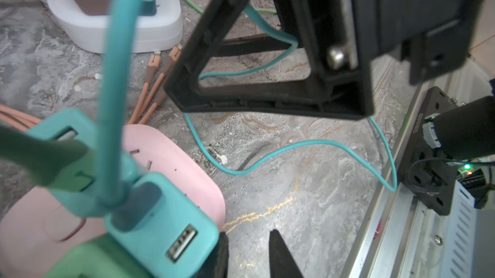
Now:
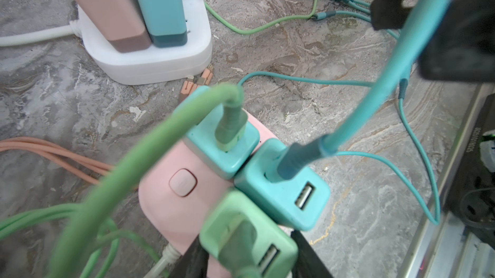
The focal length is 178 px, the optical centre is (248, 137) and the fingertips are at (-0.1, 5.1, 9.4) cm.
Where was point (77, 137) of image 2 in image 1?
[34, 98]
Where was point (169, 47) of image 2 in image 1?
[137, 16]
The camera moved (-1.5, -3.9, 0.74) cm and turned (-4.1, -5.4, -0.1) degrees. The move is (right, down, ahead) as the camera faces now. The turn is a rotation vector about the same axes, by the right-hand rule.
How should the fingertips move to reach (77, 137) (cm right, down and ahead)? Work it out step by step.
In image 1: (34, 98)
Lens distortion: small
Corrected for the turn = (34, 98) rotated by (4.1, 5.4, 0.1) degrees = (68, 89)
Disparity in y = 89 - 137 = -48 px
Pixels from centre = 89 - 137 = -48 px
Depth = (focal length * move down - pixels from centre * move ahead) / disparity = (178 * (-3.9) - (-48) * 0.74) / (-48) = (-694.2 - (-35.52)) / (-48) = -658.68 / (-48) = 13.7 cm
Right of the camera = (x - centre x) * depth / focal length = (77 - 248) * 13.7 / 178 = -13.2 cm
Down from the camera = (y - centre y) * depth / focal length = (137 - 137) * 13.7 / 178 = 0.0 cm
Offset = (right, down, depth) - fingertips = (-13.2, 0.0, 13.7) - (-0.1, 5.1, 9.4) = (-13.1, -5.1, 4.3) cm
Between the fingers? no
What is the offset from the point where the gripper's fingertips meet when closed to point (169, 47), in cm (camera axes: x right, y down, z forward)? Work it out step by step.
In image 1: (137, 16)
Lens distortion: small
Corrected for the turn = (137, 16) rotated by (4.1, 5.4, 0.1) degrees = (154, 3)
Disparity in y = 3 - 47 = -44 px
Pixels from centre = 3 - 137 = -134 px
Depth = (focal length * move down - pixels from centre * move ahead) / disparity = (178 * (-3.9) - (-134) * 0.74) / (-44) = (-694.2 - (-99.16)) / (-44) = -595.04 / (-44) = 13.5 cm
Right of the camera: about -6.0 cm
Down from the camera: about -6.4 cm
Offset = (right, down, depth) - fingertips = (-6.0, -6.4, 13.5) - (-0.1, 5.1, 9.4) = (-5.9, -11.5, 4.1) cm
Between the fingers? no
